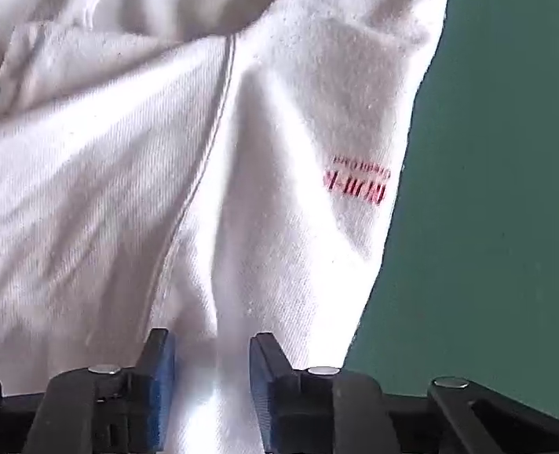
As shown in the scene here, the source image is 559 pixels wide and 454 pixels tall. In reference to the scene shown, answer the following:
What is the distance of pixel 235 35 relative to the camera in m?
0.255

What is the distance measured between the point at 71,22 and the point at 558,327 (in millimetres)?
263

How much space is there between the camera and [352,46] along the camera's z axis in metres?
0.260

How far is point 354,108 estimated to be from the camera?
0.239 m

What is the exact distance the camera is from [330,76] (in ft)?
0.818

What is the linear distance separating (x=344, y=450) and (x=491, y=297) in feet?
0.479

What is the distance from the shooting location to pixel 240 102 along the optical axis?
23.4 centimetres

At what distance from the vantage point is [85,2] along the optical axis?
0.280 metres

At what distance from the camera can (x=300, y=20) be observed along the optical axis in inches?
10.65

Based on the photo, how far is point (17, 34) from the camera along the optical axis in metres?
0.249

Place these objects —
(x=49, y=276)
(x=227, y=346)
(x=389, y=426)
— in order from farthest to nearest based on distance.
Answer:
1. (x=49, y=276)
2. (x=227, y=346)
3. (x=389, y=426)

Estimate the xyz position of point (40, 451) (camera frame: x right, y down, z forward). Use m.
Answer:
(-0.029, 0.029, 0.065)

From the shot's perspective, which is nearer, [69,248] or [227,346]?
[227,346]

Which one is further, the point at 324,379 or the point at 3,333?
the point at 3,333

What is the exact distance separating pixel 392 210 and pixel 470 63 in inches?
4.02

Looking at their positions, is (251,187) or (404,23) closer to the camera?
(251,187)

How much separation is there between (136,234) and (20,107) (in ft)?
0.284

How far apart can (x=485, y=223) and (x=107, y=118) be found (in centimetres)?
15.4

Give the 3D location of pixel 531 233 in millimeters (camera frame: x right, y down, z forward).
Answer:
(99, 3, 215)

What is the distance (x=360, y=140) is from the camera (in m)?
0.229

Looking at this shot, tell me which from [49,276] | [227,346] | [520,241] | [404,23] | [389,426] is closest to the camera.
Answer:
[389,426]

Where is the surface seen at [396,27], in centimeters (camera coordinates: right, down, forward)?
(5.9, -9.6, 26.8)

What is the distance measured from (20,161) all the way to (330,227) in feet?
0.386
